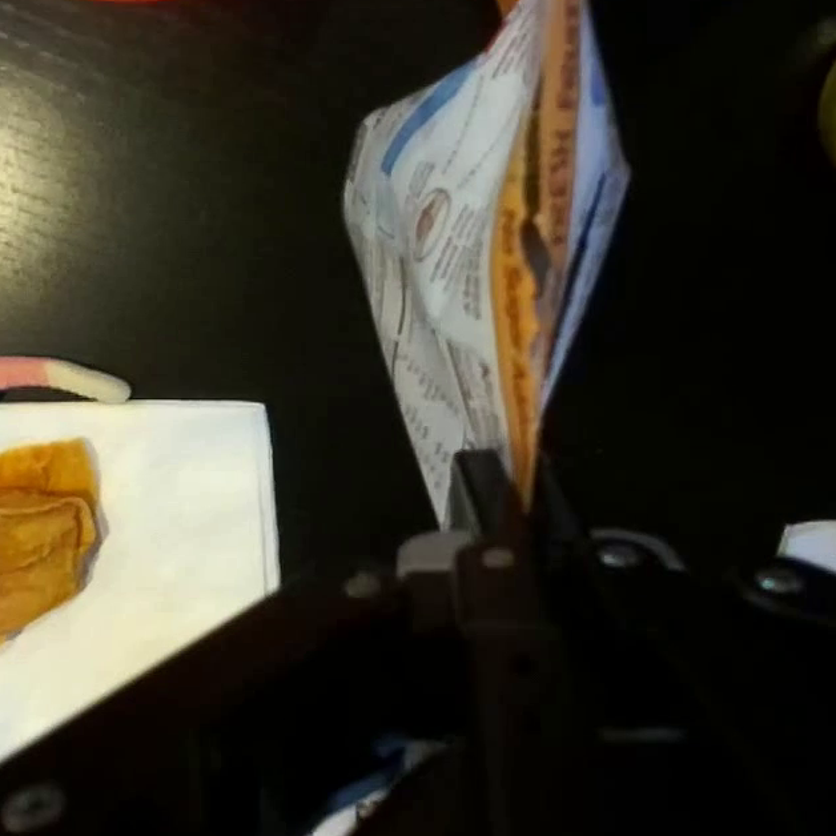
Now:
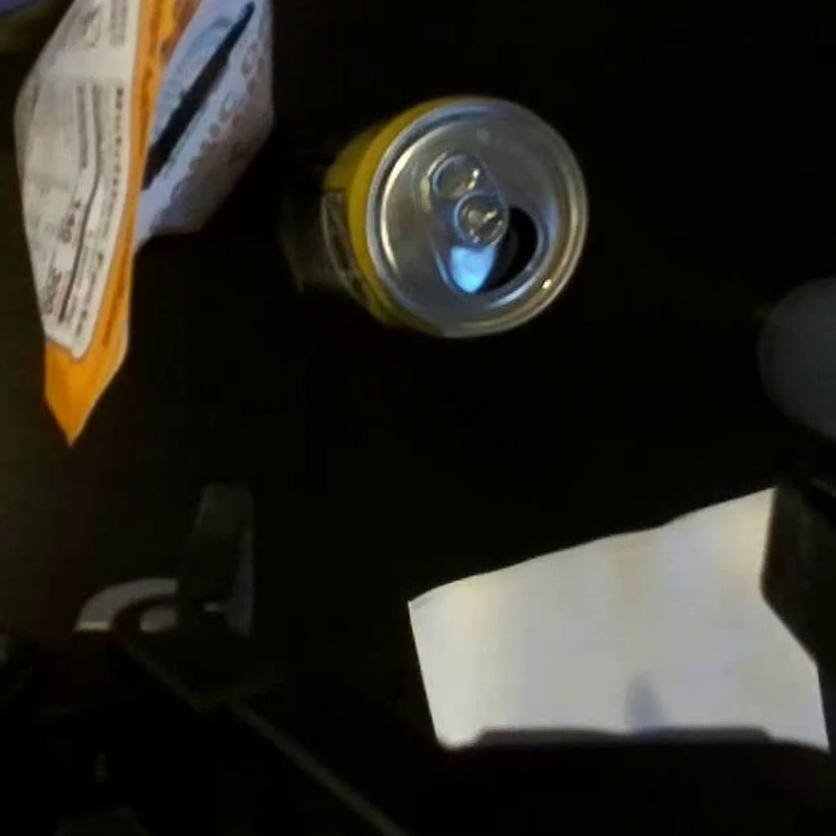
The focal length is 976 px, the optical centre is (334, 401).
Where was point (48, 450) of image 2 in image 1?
hidden
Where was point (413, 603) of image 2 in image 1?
[791, 528]
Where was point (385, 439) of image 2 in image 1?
[832, 350]
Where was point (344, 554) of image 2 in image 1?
[740, 455]
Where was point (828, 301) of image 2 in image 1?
out of view
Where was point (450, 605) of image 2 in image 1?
[829, 542]
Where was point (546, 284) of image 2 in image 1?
out of view
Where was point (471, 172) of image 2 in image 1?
out of view
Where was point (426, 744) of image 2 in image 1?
on the gripper
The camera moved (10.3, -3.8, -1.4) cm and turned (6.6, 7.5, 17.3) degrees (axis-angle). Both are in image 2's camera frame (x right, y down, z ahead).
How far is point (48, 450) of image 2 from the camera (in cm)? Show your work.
Match in image 1: hidden, so can't triangulate
Estimated depth ≈ 36.4 cm
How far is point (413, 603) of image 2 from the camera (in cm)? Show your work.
Match in image 1: (791, 528)
Lens distortion: small
Corrected for the turn = (791, 528) rotated by (-6.6, -7.5, -17.3) degrees = (682, 514)
Disparity in x = 682 − 413 = 269 px
Pixels from centre = 682 − 334 = 348 px
Depth = (focal length × move right − pixels from centre × move ahead) ÷ disparity = (976 × 10.3 − 348 × (-1.4)) ÷ 269 = (10052.8 − (-487.2)) ÷ 269 = 10540 ÷ 269 = 39.2 cm
